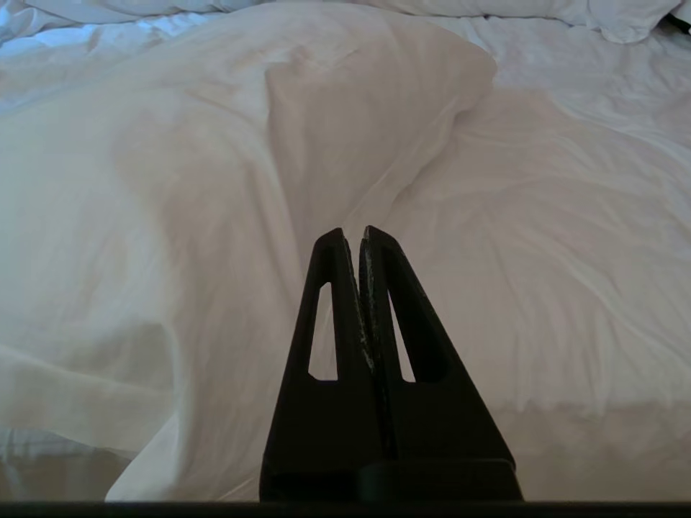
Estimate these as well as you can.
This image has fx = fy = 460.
Of the pair point x=651, y=24 and the rumpled white duvet at x=510, y=215, the one farther out is point x=651, y=24.
Of the pair point x=121, y=326 and point x=15, y=457, the one farther out is point x=15, y=457.
Of the pair point x=507, y=139 and point x=291, y=262, the one farther out is point x=507, y=139.
Of the pair point x=285, y=266 and point x=519, y=51, the one farther out is point x=519, y=51.
